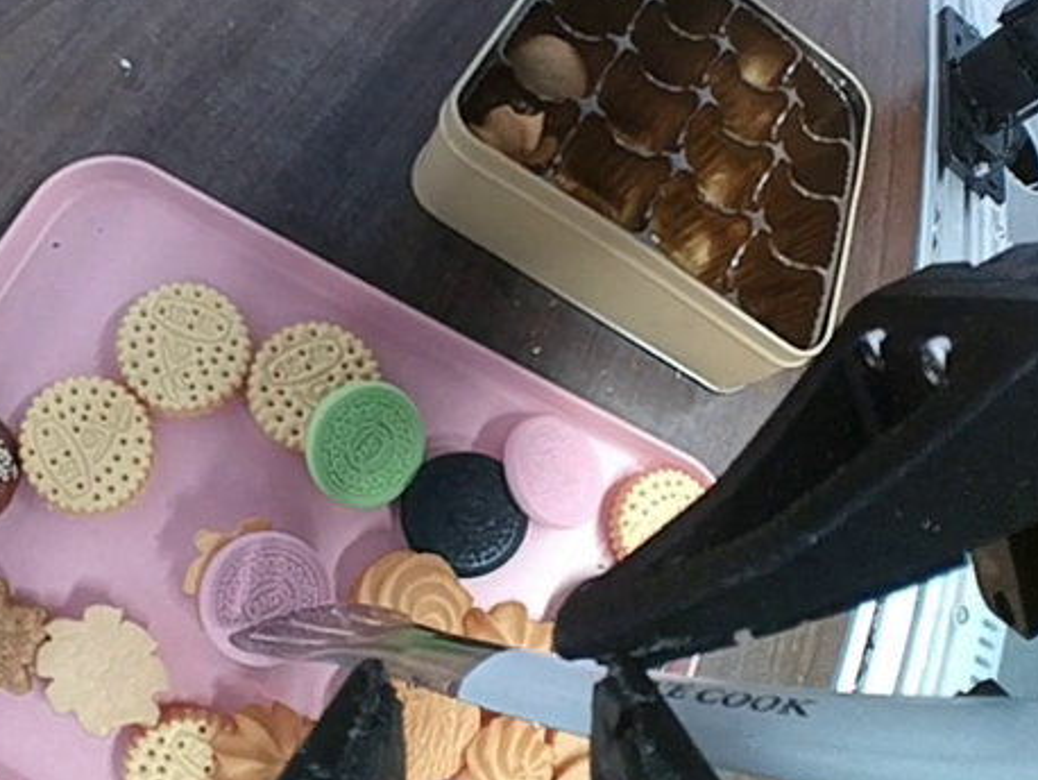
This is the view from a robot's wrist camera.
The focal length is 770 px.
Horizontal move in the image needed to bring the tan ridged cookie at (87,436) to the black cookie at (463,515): right.
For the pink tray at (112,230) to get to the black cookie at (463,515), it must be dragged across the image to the right.
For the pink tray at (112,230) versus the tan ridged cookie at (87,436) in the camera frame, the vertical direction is up.
